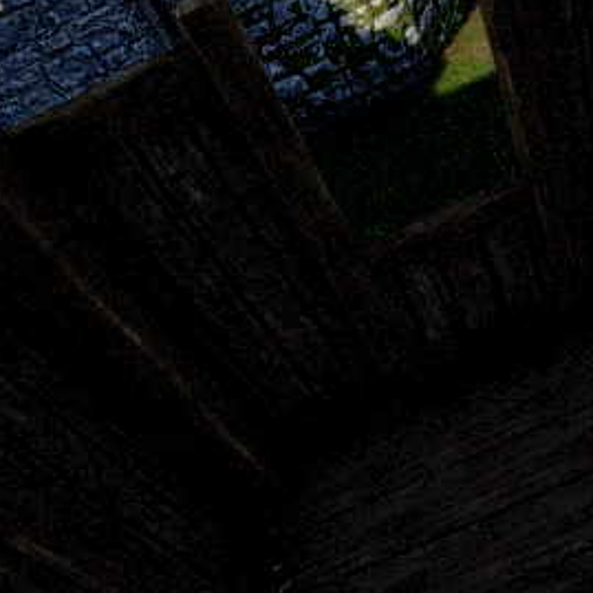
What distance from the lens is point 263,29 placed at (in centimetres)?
1619

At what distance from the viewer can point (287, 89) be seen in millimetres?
17195

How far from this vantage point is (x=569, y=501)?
2.93 meters

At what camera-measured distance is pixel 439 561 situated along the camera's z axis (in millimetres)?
3025

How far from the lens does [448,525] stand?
3113 millimetres

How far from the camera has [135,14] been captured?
15.6 meters

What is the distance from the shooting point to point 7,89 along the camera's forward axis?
16.3m

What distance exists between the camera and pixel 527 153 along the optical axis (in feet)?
9.04
